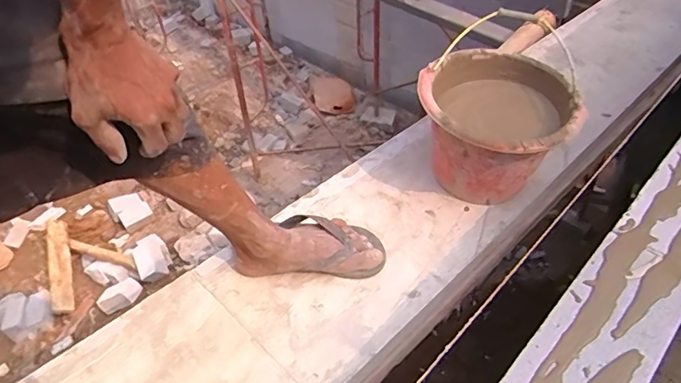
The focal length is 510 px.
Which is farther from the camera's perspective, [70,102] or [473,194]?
[473,194]

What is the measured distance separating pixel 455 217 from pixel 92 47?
0.637 metres

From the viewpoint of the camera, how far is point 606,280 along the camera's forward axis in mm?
513

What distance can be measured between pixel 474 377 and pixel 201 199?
191.6 centimetres

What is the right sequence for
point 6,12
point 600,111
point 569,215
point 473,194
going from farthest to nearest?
point 569,215
point 600,111
point 473,194
point 6,12

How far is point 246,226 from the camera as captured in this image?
28.08 inches

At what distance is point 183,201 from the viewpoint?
0.641 metres

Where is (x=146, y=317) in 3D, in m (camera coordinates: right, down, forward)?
(-0.279, 0.182, 0.753)

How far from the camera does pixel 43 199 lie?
1.772 feet

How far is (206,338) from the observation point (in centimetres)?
73.1

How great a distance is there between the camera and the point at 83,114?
45.1 centimetres

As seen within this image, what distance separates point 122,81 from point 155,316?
426 mm

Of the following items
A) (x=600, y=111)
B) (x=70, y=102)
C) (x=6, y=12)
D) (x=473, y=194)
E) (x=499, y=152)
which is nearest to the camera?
(x=6, y=12)

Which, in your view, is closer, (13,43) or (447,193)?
(13,43)

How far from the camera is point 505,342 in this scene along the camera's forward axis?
91.56 inches

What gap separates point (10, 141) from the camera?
0.497 m

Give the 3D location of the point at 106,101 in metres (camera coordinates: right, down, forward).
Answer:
(-0.200, -0.078, 0.444)

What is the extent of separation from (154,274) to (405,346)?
7.198 ft

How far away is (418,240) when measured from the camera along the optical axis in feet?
2.779

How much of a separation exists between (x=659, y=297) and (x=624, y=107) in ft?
2.357

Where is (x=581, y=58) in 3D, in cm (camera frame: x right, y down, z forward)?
(59.3, -32.7, 120.2)

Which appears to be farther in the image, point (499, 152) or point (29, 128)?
point (499, 152)

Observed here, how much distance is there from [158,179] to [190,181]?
38mm
